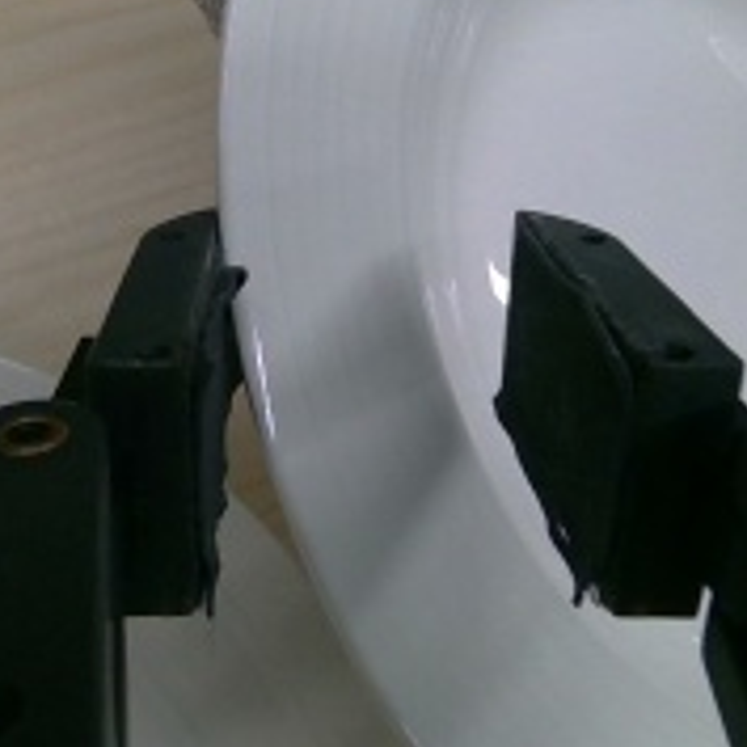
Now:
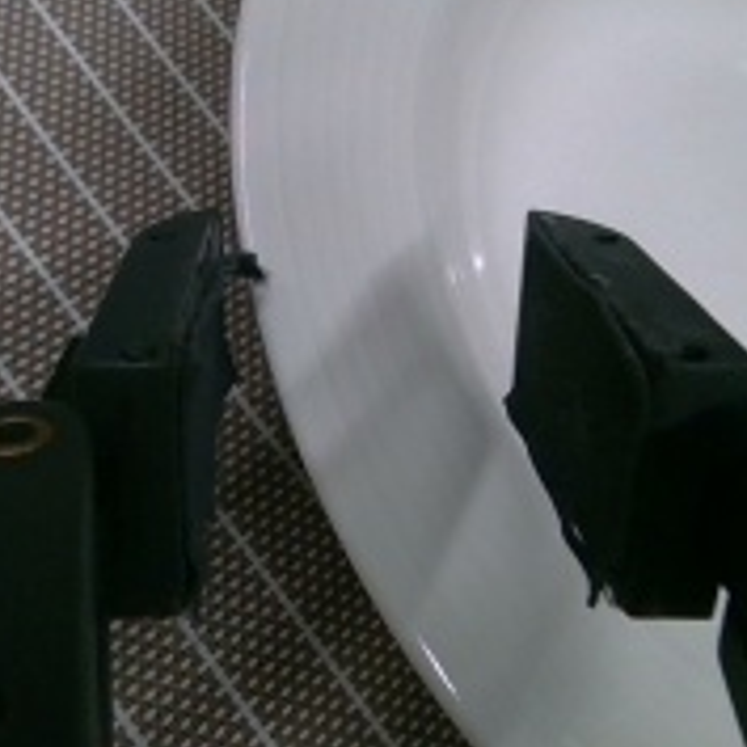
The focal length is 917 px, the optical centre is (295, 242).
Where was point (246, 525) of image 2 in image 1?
hidden
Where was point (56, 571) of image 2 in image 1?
on the gripper
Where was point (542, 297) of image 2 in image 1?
on the gripper
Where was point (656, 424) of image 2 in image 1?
on the gripper
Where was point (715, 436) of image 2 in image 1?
on the gripper
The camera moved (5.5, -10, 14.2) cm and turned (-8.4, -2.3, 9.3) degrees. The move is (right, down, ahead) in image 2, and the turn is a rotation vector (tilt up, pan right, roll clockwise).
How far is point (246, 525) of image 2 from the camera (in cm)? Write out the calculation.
Same point in image 1: hidden, so can't triangulate
Depth ~ 13.1 cm
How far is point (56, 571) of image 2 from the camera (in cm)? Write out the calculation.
Same point in image 1: it moves with the camera, so can't triangulate
Depth ~ 5.8 cm
